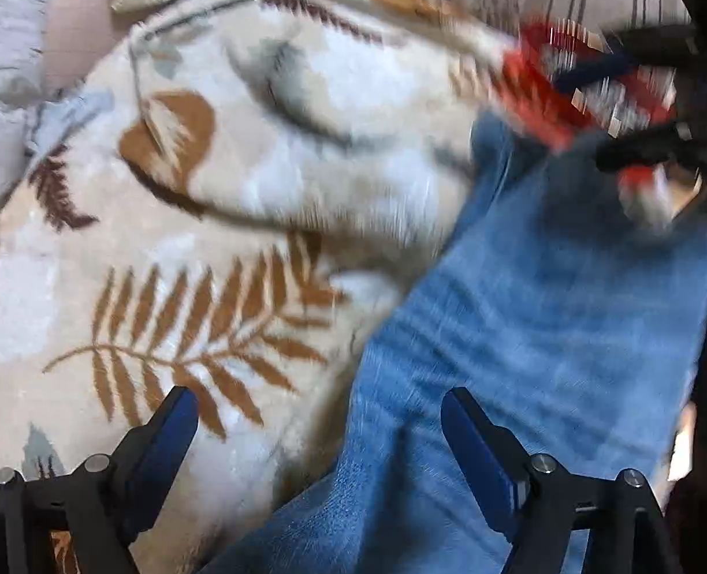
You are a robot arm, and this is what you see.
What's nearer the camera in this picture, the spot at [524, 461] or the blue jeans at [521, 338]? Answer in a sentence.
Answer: The spot at [524, 461] is closest.
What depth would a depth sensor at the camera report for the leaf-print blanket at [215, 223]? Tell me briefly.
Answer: Around 20.7 centimetres.
